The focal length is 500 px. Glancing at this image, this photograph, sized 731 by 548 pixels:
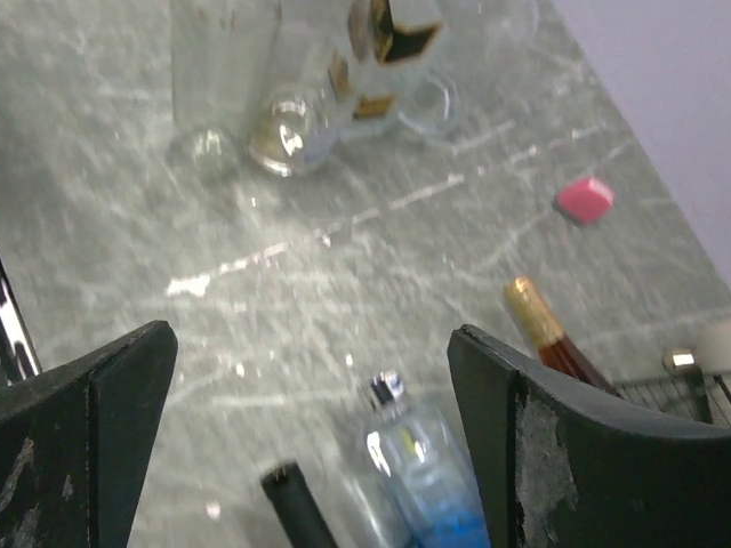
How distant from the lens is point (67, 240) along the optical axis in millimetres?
384

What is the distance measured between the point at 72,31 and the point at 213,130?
7.00 inches

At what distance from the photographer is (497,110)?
58.6 centimetres

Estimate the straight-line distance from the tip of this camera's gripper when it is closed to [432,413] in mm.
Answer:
246

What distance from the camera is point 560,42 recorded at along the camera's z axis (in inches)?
25.90

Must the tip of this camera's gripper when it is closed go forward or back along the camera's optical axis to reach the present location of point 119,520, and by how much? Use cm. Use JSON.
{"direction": "back", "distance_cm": 4.1}

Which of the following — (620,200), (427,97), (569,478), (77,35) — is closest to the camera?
(569,478)

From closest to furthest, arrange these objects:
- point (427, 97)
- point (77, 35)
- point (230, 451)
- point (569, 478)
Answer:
1. point (569, 478)
2. point (230, 451)
3. point (77, 35)
4. point (427, 97)

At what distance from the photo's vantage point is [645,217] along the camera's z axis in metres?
0.617

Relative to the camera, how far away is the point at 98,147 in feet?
1.357

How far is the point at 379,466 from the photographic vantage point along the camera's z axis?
357 mm

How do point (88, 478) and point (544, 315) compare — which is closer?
point (88, 478)

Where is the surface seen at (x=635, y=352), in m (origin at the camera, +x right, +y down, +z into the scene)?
(0.289, 0.084, 0.552)

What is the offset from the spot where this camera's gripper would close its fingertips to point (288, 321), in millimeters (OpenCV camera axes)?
(-52, 23, 280)

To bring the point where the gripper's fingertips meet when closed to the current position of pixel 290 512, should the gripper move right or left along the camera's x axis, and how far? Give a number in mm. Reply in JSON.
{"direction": "left", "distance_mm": 34}

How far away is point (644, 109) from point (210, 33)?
0.570 metres

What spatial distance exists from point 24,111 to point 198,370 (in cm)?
26.8

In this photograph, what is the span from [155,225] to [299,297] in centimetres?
13.8

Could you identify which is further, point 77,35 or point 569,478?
point 77,35

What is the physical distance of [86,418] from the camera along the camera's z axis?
9.3 centimetres

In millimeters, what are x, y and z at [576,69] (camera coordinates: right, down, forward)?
(270, -264, 653)

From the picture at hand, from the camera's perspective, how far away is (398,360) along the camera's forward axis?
1.489 ft

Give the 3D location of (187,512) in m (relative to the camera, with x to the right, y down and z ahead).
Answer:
(-0.133, 0.178, 0.360)

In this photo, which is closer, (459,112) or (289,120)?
(289,120)

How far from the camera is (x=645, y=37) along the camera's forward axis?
1.994 feet

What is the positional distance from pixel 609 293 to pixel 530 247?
0.106 m

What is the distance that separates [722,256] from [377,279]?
1.471 ft
